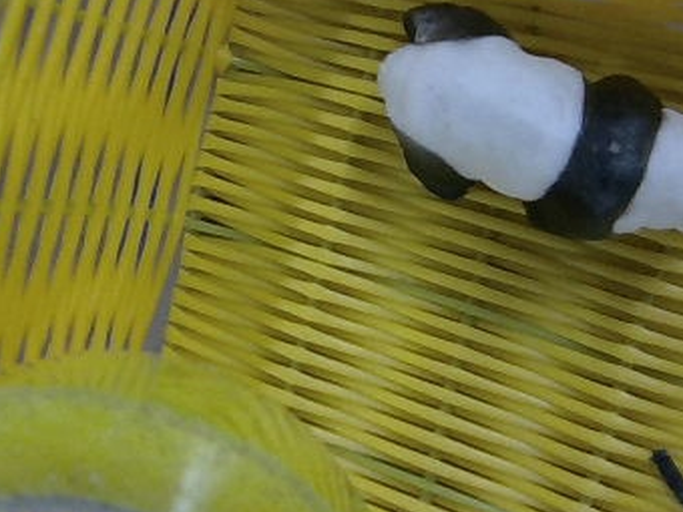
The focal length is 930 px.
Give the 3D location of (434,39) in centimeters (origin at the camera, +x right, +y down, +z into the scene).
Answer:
(2.0, -4.7, 20.0)

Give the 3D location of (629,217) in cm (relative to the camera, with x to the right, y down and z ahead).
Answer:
(5.7, -0.8, 18.9)

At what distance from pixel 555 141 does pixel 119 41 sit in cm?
10.3

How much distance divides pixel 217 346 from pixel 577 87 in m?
0.116

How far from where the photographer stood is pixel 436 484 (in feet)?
0.788

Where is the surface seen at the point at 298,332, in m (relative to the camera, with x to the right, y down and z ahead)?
(-0.011, 0.020, 0.243)

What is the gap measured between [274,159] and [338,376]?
59mm

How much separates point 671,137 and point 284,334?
110 millimetres

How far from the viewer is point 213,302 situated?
24.8 cm

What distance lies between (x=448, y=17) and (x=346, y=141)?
0.151 ft

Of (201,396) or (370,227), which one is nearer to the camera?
(201,396)

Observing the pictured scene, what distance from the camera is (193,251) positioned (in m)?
0.248

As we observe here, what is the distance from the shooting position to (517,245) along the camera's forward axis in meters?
0.234

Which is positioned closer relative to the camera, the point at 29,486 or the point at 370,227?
the point at 29,486

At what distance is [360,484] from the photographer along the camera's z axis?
24.1cm

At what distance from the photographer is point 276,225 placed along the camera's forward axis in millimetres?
245

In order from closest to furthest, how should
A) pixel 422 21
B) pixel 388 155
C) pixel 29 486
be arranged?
pixel 29 486, pixel 422 21, pixel 388 155

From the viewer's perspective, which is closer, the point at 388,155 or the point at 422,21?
the point at 422,21

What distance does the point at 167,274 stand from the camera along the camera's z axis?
0.813 feet

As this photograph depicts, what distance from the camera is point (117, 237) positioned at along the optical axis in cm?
22.9

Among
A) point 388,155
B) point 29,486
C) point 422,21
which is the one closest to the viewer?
point 29,486

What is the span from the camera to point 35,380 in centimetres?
10.8
